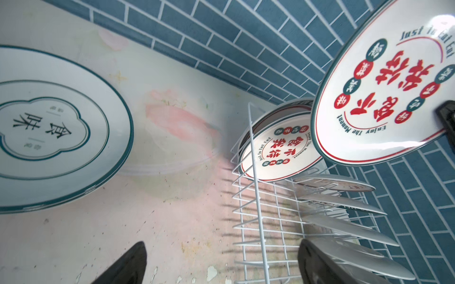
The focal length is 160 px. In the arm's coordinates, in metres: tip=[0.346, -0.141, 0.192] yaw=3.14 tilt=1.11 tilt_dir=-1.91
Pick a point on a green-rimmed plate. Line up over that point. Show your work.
Green-rimmed plate: pixel (56, 128)
Where the gripper would land: (146, 255)
Error right in the picture ≈ -0.145 m
Error up in the picture ≈ 0.134 m
Picture right, in the arm's axes = (cos(yaw), sin(yaw)) = (cos(3.14), sin(3.14)) = (-1.000, 0.002)
Picture up, in the arm's axes = (-sin(yaw), cos(yaw)) = (-0.002, -1.000)
Move = error right × picture right + error up × picture up = -0.145 × (-1.000, 0.002) + 0.134 × (-0.002, -1.000) = (0.145, -0.134) m
Goal = tip + move = (0.346, -0.141) + (0.145, -0.134) = (0.491, -0.275) m
Length of the move = √(0.145² + (-0.134)²) = 0.197 m
Already lined up (within 0.02 m)? 0.197 ≥ 0.02, so no
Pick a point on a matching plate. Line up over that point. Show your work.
Matching plate: pixel (278, 152)
Where the gripper would land: (146, 255)
Error right in the picture ≈ 0.203 m
Error up in the picture ≈ 0.172 m
Picture right, in the arm's axes = (cos(yaw), sin(yaw)) = (cos(3.14), sin(3.14)) = (-1.000, 0.002)
Picture up, in the arm's axes = (-sin(yaw), cos(yaw)) = (-0.002, -1.000)
Move = error right × picture right + error up × picture up = 0.203 × (-1.000, 0.002) + 0.172 × (-0.002, -1.000) = (-0.203, -0.172) m
Goal = tip + move = (0.346, -0.141) + (-0.203, -0.172) = (0.143, -0.313) m
Length of the move = √((-0.203)² + (-0.172)²) = 0.266 m
Already lined up (within 0.02 m)? 0.266 ≥ 0.02, so no
